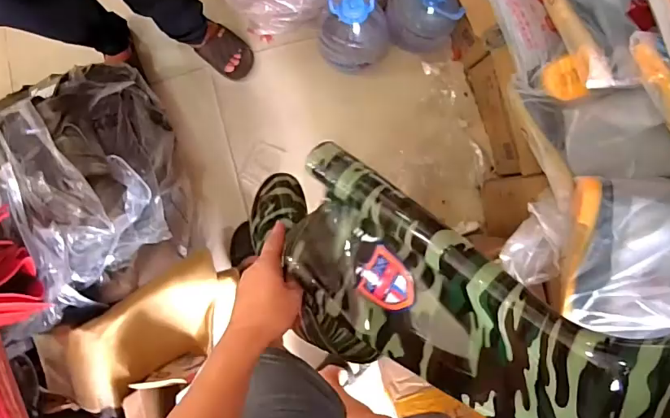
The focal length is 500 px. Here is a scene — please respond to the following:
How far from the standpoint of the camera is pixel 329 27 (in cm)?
106.9

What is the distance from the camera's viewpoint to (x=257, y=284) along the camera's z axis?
0.467m

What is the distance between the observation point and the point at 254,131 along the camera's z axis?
49.74 inches

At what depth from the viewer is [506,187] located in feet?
3.498

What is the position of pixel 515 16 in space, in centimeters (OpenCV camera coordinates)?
(31.1, -34.6, 78.7)

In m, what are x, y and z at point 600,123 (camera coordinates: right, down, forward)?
(0.429, -0.158, 0.729)

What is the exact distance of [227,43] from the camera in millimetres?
1201

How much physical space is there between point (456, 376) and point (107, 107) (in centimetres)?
84.8

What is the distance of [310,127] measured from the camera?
1271 millimetres

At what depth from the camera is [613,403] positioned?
0.948ft

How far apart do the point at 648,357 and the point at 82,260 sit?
87.5 centimetres

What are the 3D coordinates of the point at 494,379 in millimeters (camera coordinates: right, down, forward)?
(140, 142, 398)

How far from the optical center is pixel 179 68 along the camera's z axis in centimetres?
121.5

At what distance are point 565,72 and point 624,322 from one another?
411 millimetres

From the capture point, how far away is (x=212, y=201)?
49.22 inches
